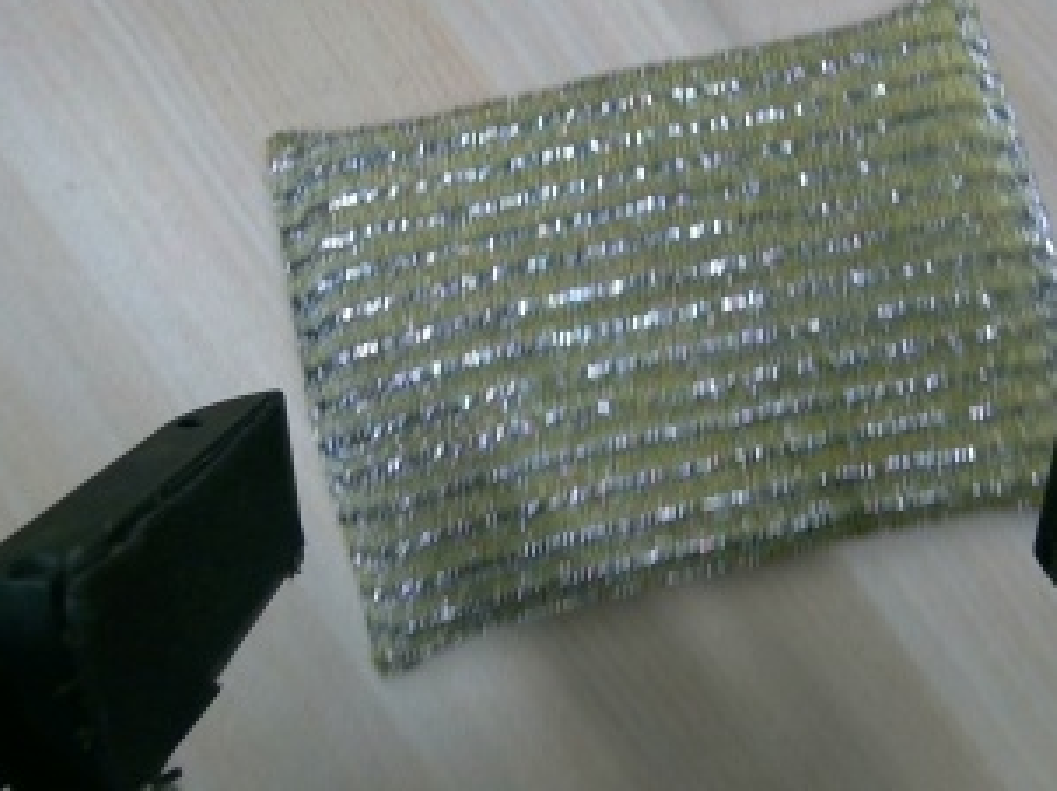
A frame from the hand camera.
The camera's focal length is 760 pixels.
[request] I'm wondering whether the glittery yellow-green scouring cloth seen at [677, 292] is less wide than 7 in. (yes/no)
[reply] yes
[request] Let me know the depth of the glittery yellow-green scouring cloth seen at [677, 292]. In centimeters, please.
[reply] Depth: 14 cm.
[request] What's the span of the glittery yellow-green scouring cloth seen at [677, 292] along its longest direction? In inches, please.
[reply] Best guess, 5 in.
